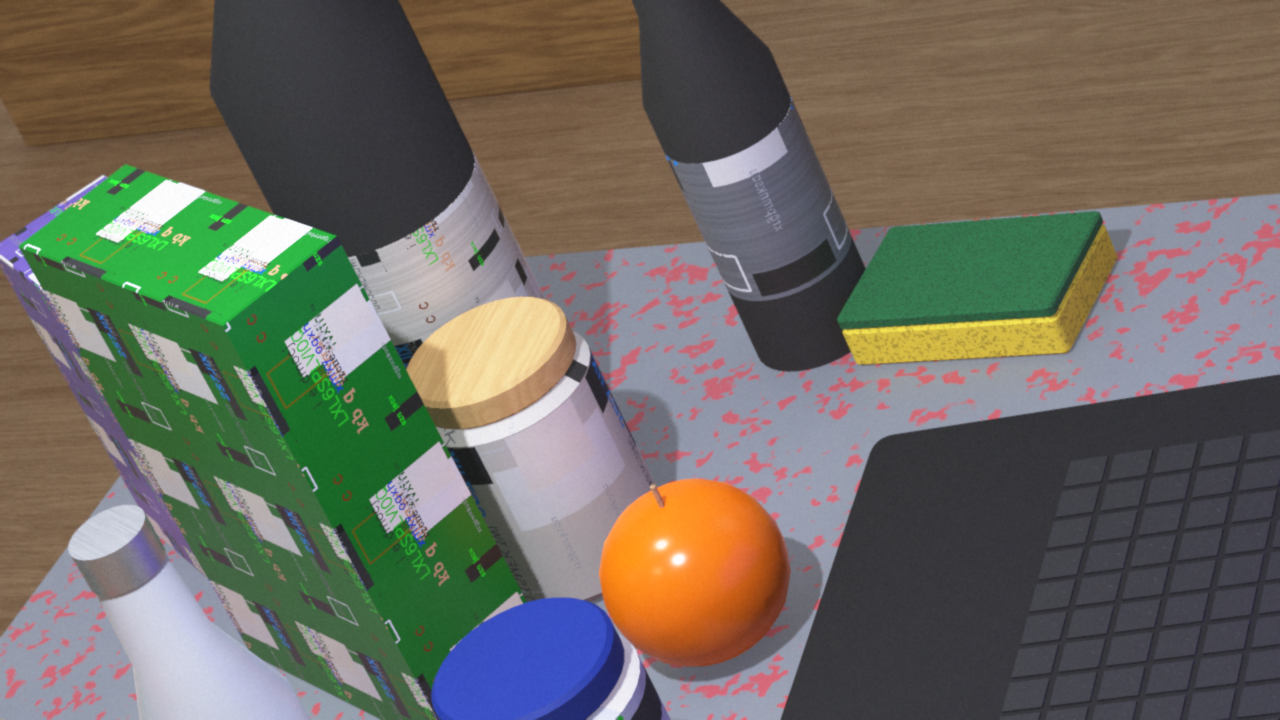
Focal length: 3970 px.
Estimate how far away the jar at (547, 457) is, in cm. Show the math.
Real size ≈ 11.8 cm
Endpoints: (471, 309), (600, 557)
Apparent size = √((600 − 471)² + (557 − 309)²) = 280 px
Distance from the camera = focal length × real size ÷ apparent size = 3970 × 11.8 ÷ 280 = 167.3 cm
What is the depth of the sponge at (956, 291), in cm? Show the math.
Real size ≈ 11.2 cm
Endpoints: (848, 300), (1105, 280)
Apparent size = √((1105 − 848)² + (300 − 280)²) = 258 px
Distance from the camera = focal length × real size ÷ apparent size = 3970 × 11.2 ÷ 258 = 172.3 cm
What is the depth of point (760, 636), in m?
1.588
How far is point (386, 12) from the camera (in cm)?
164.4
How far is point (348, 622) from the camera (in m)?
1.616
